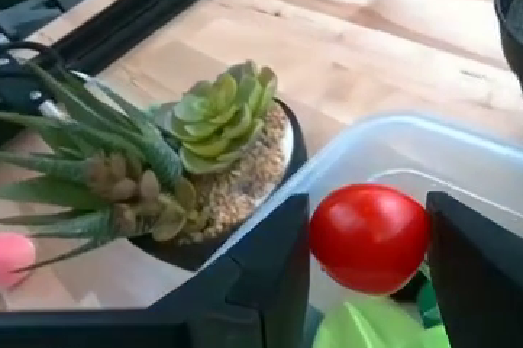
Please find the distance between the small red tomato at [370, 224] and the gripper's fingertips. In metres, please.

The gap between the jaw tips and the small red tomato at [370, 224] is about 0.014 metres.

